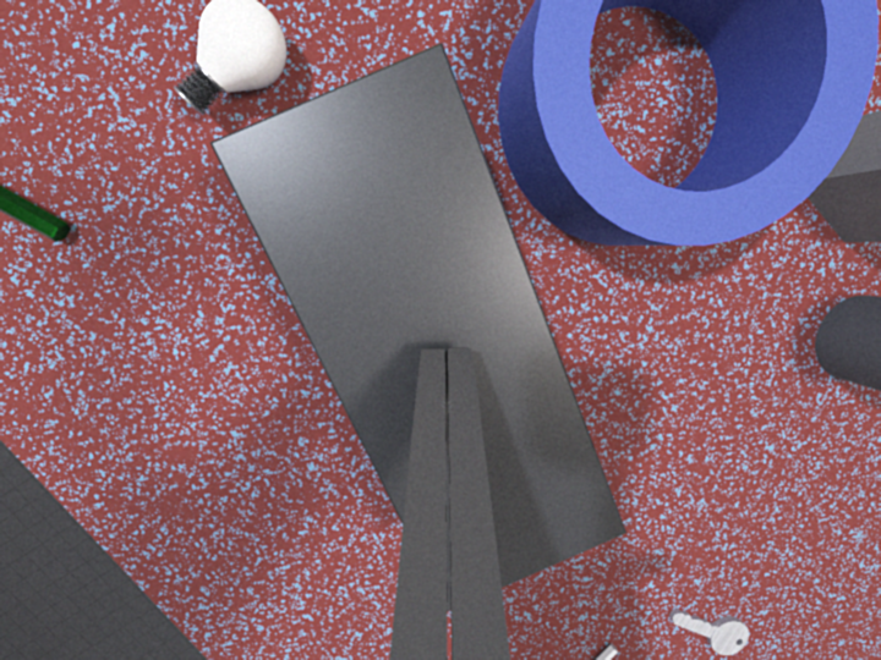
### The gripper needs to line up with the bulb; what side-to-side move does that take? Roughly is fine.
That's 7 cm to the left.

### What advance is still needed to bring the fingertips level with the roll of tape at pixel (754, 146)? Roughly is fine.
About 7 cm, forward only.

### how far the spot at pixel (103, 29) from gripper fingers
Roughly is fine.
About 17 cm from the spot at pixel (103, 29).

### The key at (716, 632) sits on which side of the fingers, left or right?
Right, judging by the image.

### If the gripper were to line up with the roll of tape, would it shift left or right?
Right, I think.

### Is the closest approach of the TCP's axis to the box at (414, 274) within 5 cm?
yes

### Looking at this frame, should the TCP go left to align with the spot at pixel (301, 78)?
yes

